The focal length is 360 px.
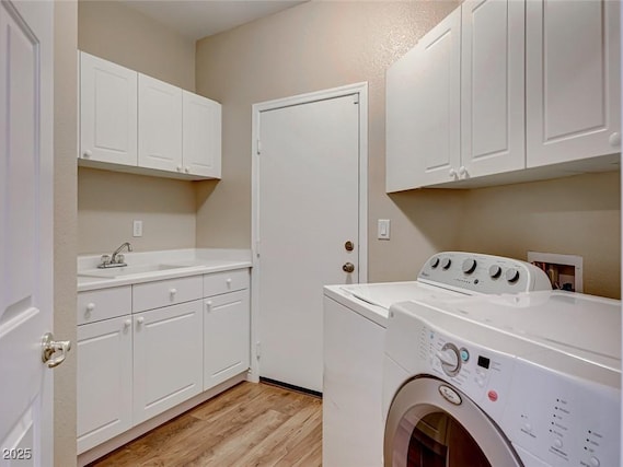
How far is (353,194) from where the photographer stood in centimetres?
236

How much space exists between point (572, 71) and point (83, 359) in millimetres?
2229

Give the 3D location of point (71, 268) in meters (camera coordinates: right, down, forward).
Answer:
(-0.78, 0.11, 1.18)

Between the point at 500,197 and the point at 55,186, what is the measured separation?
187 centimetres

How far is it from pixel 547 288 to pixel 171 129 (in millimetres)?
2426

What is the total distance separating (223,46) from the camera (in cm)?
291

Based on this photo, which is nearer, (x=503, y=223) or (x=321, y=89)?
(x=503, y=223)

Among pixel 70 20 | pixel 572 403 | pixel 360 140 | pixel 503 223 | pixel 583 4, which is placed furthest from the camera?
pixel 360 140

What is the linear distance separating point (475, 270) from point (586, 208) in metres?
0.47

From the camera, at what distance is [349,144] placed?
2367mm

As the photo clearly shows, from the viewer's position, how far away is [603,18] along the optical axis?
906 mm

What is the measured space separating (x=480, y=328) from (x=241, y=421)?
6.16 ft

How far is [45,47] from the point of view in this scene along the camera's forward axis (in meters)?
0.80

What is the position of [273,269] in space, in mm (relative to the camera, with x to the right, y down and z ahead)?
(-284, 271, 2672)

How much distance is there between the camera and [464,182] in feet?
5.44

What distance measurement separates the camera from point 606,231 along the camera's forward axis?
126cm

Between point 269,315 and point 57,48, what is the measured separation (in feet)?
6.64

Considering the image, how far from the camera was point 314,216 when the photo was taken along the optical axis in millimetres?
2504

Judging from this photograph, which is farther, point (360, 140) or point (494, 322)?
point (360, 140)

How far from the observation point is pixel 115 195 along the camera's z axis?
252 centimetres

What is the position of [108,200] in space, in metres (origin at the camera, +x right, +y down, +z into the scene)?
(-1.39, -0.23, 2.47)

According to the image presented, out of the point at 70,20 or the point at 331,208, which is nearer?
the point at 70,20

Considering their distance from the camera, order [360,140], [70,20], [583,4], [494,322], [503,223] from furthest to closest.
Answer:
[360,140], [503,223], [70,20], [583,4], [494,322]
